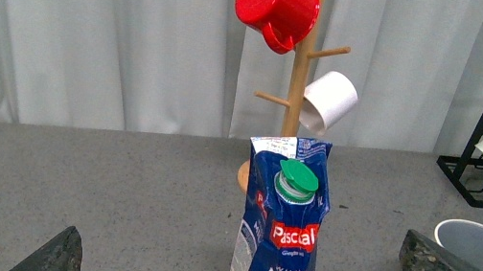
Question: Is the red cup located at (276, 5) sitting left or right of the fingertips?
Answer: right

